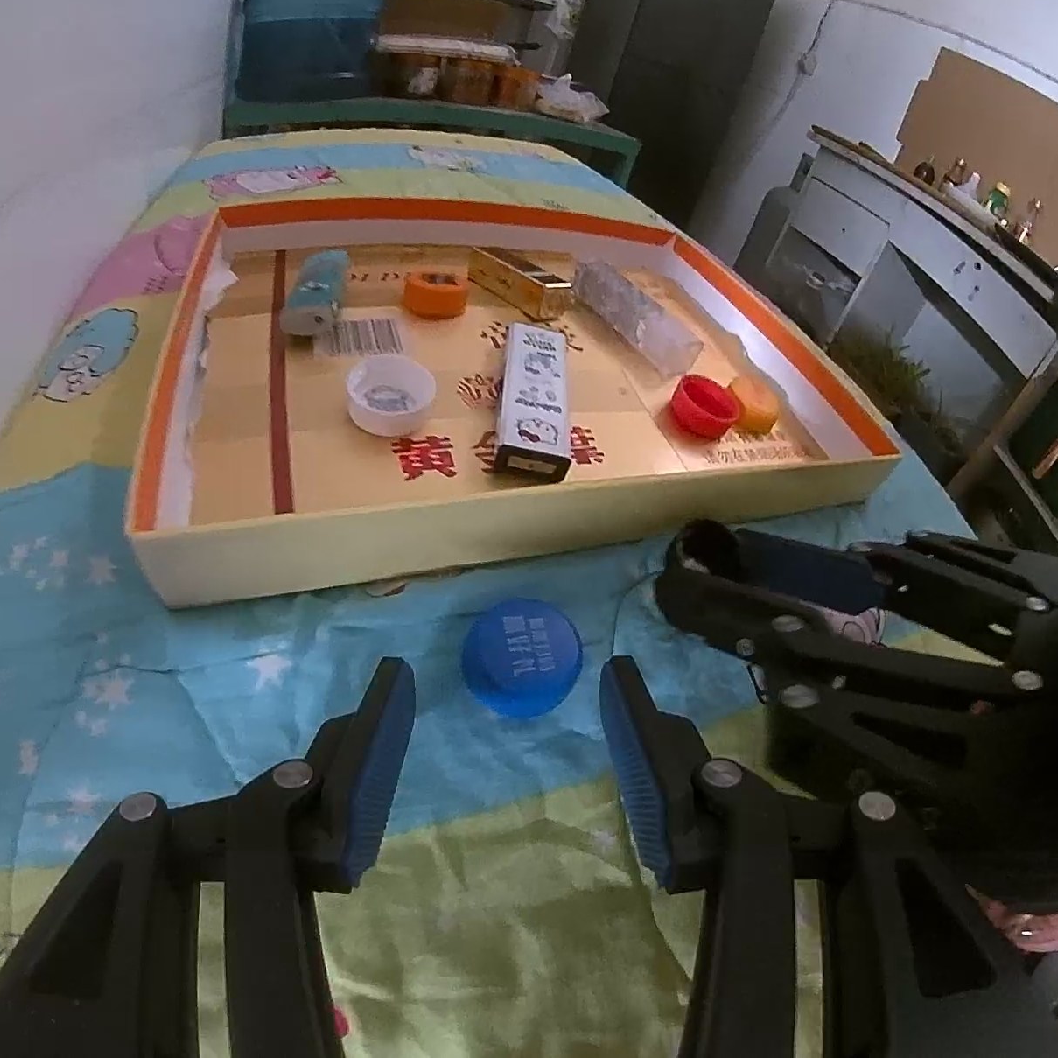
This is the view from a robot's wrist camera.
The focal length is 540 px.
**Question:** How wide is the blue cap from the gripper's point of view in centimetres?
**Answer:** 2.9 cm

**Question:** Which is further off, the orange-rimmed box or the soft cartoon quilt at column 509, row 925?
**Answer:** the orange-rimmed box

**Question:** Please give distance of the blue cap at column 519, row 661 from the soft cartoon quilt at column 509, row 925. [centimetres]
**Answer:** 6.4 cm

